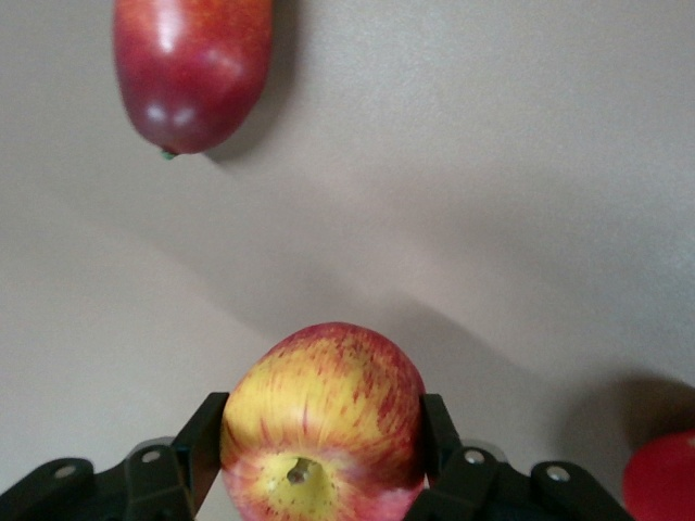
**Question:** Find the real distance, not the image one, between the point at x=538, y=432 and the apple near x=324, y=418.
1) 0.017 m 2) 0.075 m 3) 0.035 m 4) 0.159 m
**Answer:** 4) 0.159 m

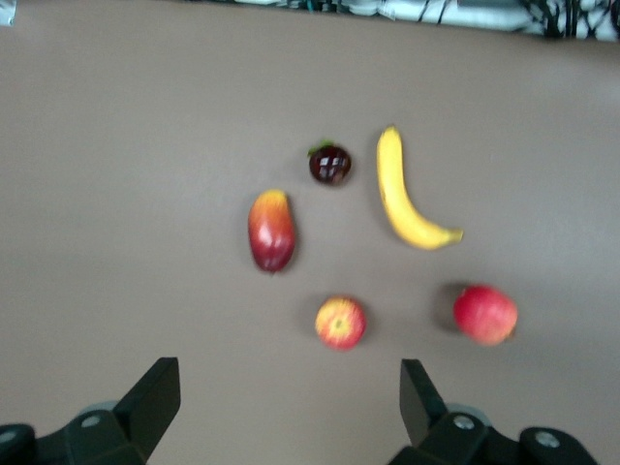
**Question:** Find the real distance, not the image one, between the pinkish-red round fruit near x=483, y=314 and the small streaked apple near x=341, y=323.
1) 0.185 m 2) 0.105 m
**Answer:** 1) 0.185 m

